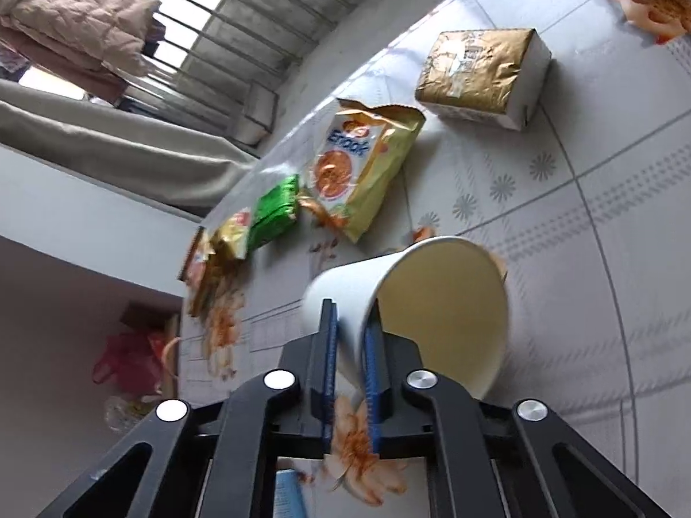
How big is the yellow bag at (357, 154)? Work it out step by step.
Physical span ≈ 8.2 cm
Edges: (327, 213), (384, 105)
Span in the image = √((384 - 327)² + (213 - 105)²) = 122 px
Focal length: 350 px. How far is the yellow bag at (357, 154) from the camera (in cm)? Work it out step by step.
Depth = focal length · physical span / span in the image = 350 · 8.2 / 122 = 23.5 cm
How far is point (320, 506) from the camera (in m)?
0.180
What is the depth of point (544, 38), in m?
0.159
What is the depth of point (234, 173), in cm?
125.5
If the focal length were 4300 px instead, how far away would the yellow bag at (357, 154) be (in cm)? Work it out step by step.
Depth = focal length · physical span / span in the image = 4300 · 8.2 / 122 = 289.0 cm
